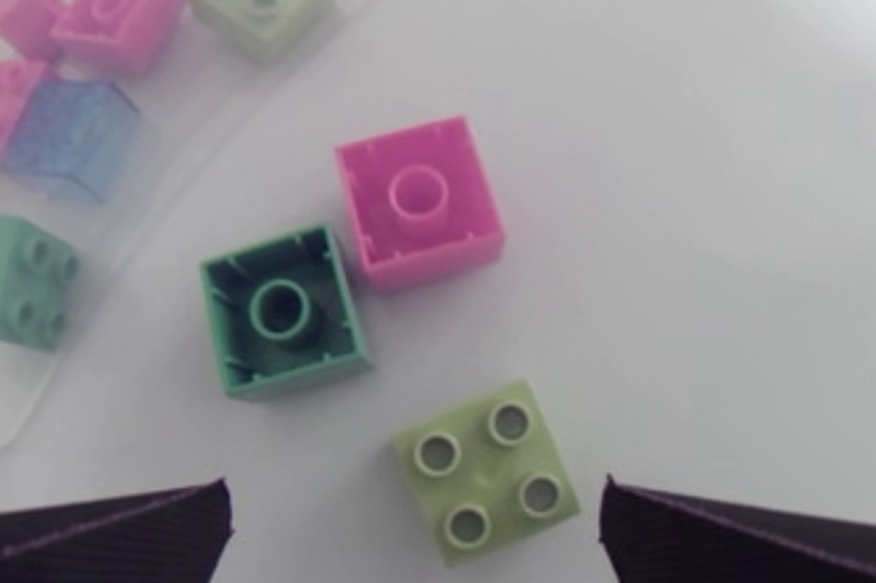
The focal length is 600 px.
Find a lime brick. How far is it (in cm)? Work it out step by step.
Location: (492, 465)
Opposite edges: (417, 504), (555, 444)
Size in the image = √((555 - 417)² + (504 - 444)²) = 150 px
Physical size ≈ 3.1 cm
Distance = focal length × physical size / size in the image = 600 × 3.1 / 150 = 12.4 cm
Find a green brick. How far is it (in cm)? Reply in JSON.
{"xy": [286, 312], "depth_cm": 13.4}
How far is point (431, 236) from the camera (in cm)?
13.2
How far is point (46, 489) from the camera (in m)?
0.145
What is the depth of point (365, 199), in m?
0.133
